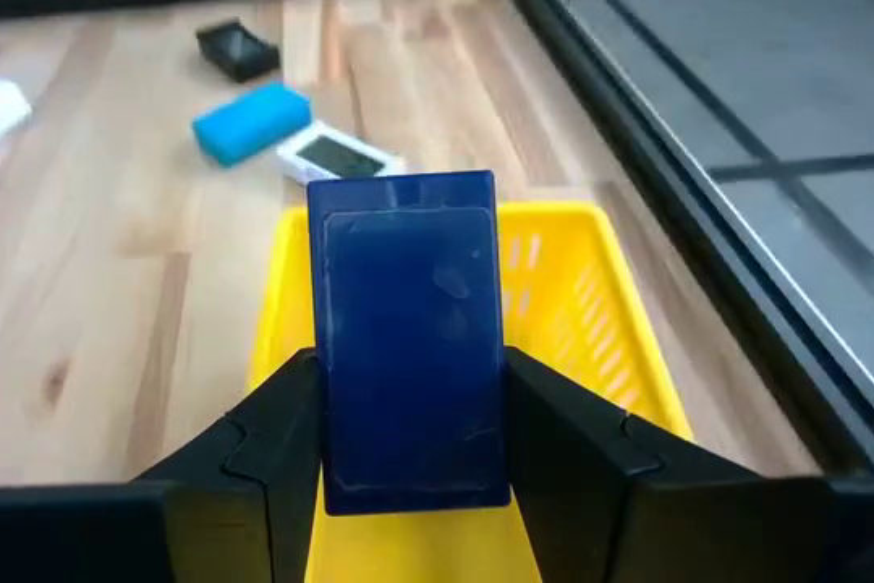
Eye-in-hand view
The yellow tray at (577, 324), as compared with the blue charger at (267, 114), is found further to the right in the image.
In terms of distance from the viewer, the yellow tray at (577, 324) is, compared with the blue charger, closer.
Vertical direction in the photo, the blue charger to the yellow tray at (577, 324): down.
